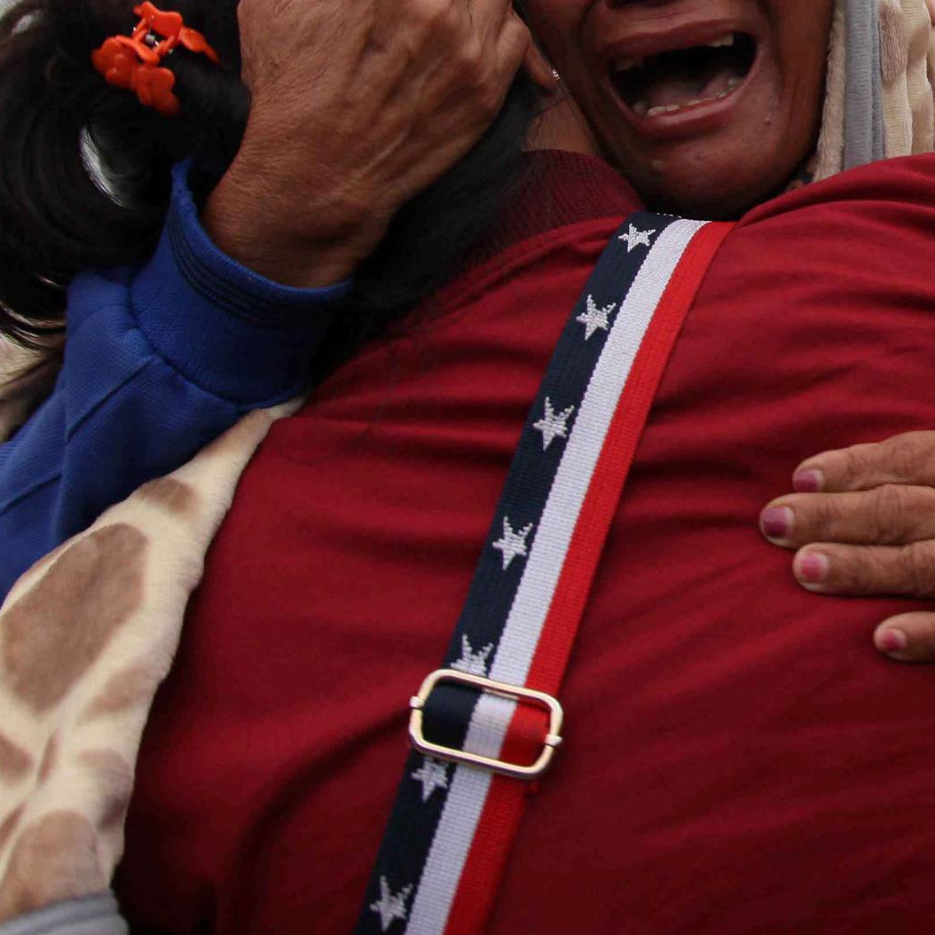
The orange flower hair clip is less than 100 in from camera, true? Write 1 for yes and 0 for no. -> 1
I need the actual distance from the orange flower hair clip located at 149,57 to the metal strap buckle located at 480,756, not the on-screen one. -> 13.5 in.
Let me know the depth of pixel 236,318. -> 45.4 in.
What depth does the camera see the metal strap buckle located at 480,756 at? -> 40.3 in.
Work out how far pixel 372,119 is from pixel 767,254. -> 7.0 in.
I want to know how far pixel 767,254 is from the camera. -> 43.7 in.
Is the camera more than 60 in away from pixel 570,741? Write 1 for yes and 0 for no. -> 0
